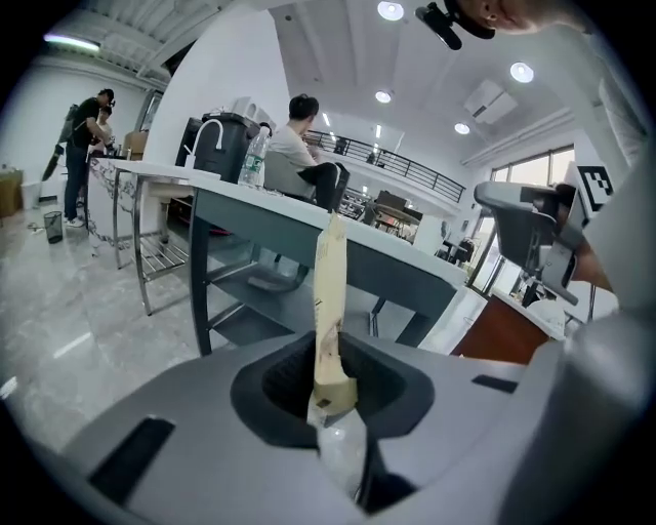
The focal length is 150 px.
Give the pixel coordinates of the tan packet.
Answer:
[330,292]

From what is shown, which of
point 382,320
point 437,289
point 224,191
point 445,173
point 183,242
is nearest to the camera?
point 437,289

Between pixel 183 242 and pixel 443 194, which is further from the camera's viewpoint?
pixel 443 194

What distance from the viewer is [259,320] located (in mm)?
722

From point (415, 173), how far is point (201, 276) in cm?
700.4

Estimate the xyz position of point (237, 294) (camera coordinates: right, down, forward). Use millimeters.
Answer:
(-310, 122, 480)

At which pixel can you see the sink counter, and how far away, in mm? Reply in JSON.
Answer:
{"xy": [395, 258], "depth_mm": 258}

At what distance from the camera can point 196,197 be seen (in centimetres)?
32.2

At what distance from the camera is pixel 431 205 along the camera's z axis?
5423mm

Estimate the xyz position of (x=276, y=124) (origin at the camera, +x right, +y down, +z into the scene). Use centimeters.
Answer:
(-105.3, -276.6, 248.2)

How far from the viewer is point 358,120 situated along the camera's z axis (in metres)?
4.818

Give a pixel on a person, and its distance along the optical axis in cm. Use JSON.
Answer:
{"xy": [298, 143], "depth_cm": 83.2}

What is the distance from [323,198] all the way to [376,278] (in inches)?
31.88

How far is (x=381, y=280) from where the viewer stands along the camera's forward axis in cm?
27.2

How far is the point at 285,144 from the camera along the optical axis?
2.673ft

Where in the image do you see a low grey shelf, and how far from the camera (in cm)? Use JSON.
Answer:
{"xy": [246, 324], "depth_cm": 66.5}

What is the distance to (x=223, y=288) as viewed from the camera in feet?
1.571

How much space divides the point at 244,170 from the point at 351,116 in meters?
6.986

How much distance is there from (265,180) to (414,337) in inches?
47.76

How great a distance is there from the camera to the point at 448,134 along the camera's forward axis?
395.8 centimetres

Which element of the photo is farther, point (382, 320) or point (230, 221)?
point (382, 320)
